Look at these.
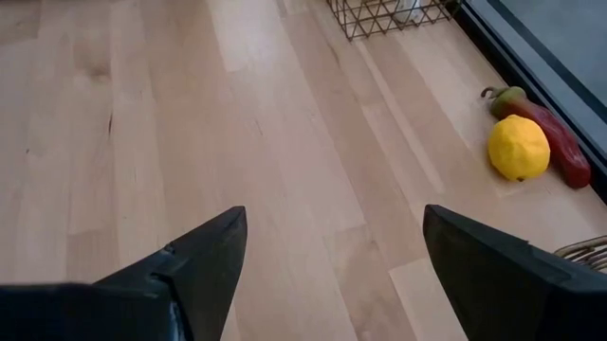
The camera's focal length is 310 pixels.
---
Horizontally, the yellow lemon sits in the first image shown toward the right.
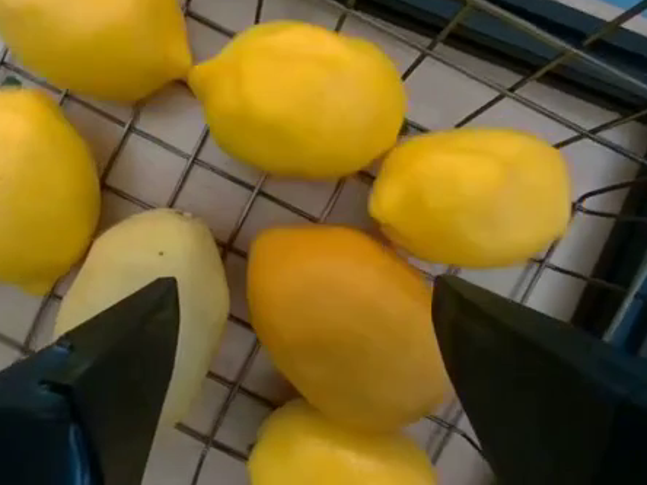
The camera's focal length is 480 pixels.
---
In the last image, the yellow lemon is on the right.
